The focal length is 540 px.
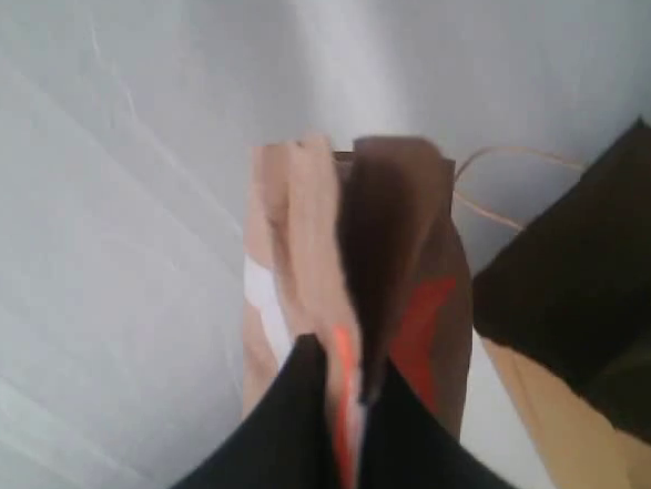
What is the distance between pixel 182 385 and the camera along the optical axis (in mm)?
751

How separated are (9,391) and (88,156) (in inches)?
12.31

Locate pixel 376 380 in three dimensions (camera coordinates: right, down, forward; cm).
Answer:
(0.9, 2.3, 9.4)

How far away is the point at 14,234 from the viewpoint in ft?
1.972

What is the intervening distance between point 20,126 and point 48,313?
0.729 feet

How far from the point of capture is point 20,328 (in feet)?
2.133

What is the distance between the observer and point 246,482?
6.7 centimetres

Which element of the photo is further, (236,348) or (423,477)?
(236,348)

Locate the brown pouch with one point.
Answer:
[299,232]

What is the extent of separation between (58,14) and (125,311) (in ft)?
1.117

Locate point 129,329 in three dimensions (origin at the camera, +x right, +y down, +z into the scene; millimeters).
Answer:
(-246, 107, 694)

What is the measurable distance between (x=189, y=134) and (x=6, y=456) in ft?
1.536

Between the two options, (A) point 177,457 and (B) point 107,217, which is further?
(A) point 177,457

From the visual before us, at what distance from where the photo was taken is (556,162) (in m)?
0.779

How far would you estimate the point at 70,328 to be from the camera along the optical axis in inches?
26.33

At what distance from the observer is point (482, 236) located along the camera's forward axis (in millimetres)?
781

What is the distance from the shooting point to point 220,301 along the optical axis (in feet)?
2.348

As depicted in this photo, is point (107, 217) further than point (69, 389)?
No
